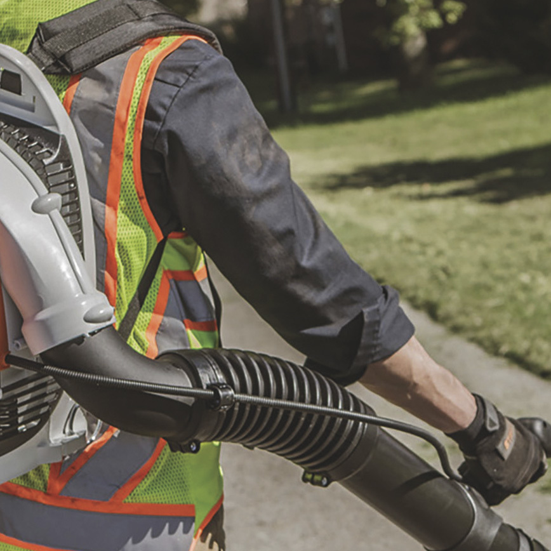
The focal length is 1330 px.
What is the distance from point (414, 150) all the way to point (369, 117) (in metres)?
5.25

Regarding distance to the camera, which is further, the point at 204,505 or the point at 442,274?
the point at 442,274

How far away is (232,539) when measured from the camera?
494 cm

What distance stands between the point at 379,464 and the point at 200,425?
1.15 feet

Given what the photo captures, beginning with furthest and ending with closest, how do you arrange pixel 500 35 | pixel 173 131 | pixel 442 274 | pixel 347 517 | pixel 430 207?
pixel 500 35 → pixel 430 207 → pixel 442 274 → pixel 347 517 → pixel 173 131

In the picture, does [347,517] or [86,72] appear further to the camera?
[347,517]

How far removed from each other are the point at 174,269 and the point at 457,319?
592 cm

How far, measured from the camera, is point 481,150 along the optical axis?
1501cm

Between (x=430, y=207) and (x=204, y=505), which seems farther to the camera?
(x=430, y=207)

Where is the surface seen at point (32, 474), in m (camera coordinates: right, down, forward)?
(-0.37, 0.30, 2.00)

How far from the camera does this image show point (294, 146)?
1855cm

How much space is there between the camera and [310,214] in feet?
6.35

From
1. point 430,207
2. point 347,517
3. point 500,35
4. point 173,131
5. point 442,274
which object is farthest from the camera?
point 500,35

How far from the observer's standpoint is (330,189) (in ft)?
44.3

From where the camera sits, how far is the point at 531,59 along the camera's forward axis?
21.0 metres

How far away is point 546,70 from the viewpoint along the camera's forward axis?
69.3ft

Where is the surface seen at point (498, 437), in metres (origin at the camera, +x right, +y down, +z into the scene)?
(0.37, 0.27, 2.22)

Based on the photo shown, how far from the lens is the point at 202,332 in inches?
80.3

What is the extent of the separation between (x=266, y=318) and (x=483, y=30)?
20.4 metres

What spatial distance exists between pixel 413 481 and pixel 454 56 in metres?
30.5

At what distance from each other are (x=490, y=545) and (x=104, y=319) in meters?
0.83

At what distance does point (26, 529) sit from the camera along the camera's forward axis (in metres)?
2.00

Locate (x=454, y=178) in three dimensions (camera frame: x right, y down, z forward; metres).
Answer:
(1.77, -0.95, 13.27)
